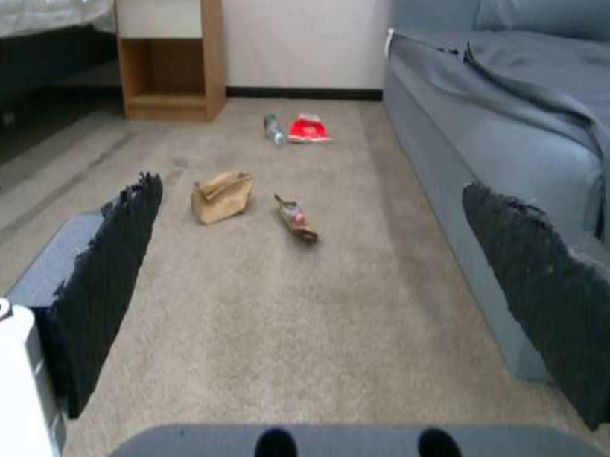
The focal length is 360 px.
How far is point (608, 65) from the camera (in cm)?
75.1
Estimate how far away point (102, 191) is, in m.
1.07
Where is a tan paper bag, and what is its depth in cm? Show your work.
Pixel: (219, 199)
Edge pixels: (192, 207), (252, 185)
Size in pixels = sqrt((252 - 192)^2 + (207 - 185)^2) = 64 px
Physical size ≈ 16.6 cm
Distance = focal length * physical size / size in pixels = 360 * 16.6 / 64 = 93.4 cm
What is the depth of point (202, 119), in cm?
163.4
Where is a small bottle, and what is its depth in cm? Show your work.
Pixel: (273, 132)
Edge pixels: (266, 115), (280, 146)
Size in pixels = sqrt((280 - 266)^2 + (146 - 115)^2) = 34 px
Physical size ≈ 13.9 cm
Distance = focal length * physical size / size in pixels = 360 * 13.9 / 34 = 147.2 cm
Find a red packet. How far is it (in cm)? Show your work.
Pixel: (306, 128)
Edge pixels: (289, 128), (325, 128)
Size in pixels = 325 - 289 = 36 px
Physical size ≈ 14.2 cm
Distance = focal length * physical size / size in pixels = 360 * 14.2 / 36 = 142.0 cm
